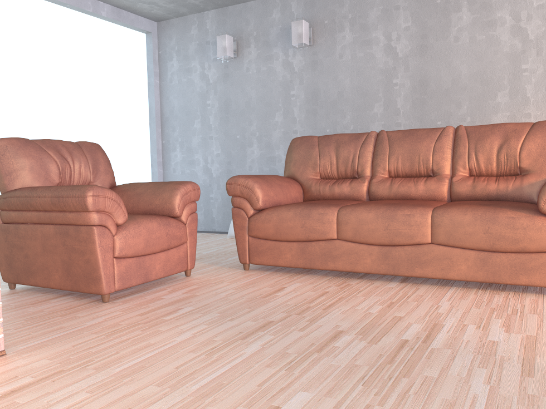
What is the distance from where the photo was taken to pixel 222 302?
256 cm

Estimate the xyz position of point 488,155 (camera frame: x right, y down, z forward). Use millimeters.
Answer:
(1408, -321, 3233)

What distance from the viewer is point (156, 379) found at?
161 centimetres

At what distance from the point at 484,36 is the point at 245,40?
2.36 m

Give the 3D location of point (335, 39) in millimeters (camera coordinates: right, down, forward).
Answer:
(599, -1591, 4768)

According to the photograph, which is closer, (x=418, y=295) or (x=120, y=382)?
(x=120, y=382)

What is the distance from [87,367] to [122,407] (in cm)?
37

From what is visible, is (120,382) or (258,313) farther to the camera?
(258,313)

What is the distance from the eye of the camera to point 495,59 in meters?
4.11

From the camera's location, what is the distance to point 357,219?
9.63 ft

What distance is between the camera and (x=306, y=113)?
4.97 metres

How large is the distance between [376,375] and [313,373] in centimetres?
20

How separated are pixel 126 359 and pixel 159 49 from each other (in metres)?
4.76

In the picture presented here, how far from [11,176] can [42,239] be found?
455mm

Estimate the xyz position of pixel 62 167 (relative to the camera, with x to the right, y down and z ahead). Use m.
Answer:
(-1.31, -0.23, 3.08)

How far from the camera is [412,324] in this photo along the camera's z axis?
2.12 metres

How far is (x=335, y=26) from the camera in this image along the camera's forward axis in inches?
187

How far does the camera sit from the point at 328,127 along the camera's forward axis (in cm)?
486

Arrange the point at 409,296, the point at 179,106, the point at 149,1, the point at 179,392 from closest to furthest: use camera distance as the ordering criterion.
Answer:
1. the point at 179,392
2. the point at 409,296
3. the point at 149,1
4. the point at 179,106

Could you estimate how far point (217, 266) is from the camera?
11.7 feet

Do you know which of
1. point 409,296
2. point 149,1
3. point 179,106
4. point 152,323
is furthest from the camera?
point 179,106

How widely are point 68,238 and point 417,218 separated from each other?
190 centimetres
